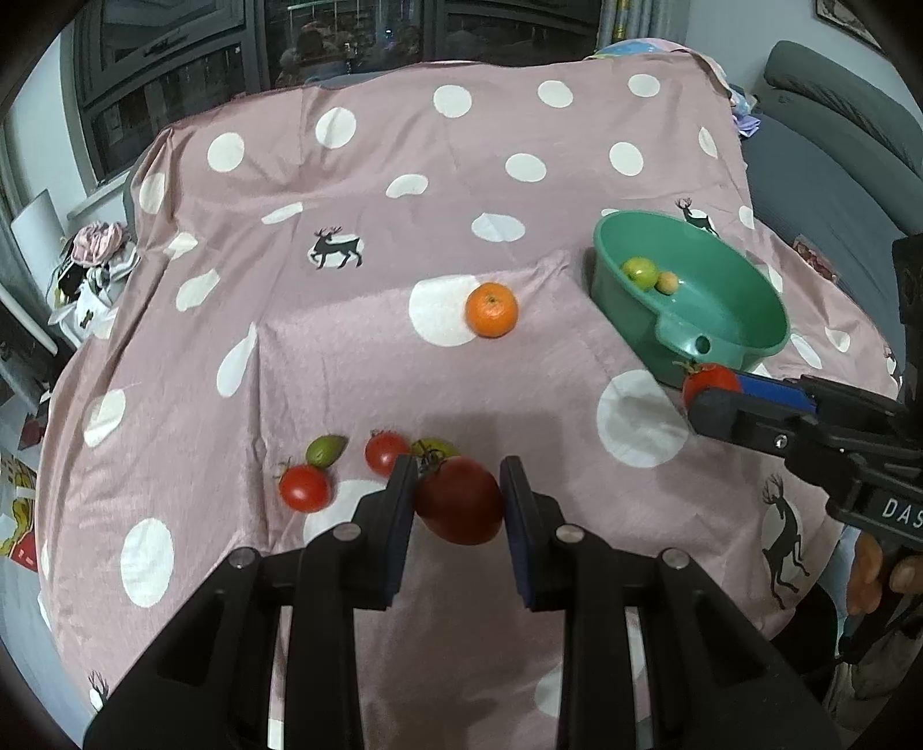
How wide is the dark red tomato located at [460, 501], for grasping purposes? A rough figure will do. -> Roughly 26mm.
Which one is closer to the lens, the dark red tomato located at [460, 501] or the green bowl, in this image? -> The dark red tomato, I think.
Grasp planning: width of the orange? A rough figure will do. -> My estimate is 42mm.
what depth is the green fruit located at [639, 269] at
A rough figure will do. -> Its depth is about 321mm.
